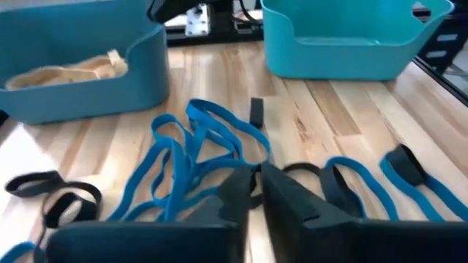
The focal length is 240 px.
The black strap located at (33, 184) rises 0.019 metres from the table.
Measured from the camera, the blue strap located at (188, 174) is 0.264 metres away.
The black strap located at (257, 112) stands 0.017 metres high.
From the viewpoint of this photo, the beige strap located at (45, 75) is 0.365 metres away.
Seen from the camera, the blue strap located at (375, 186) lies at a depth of 0.266 metres.
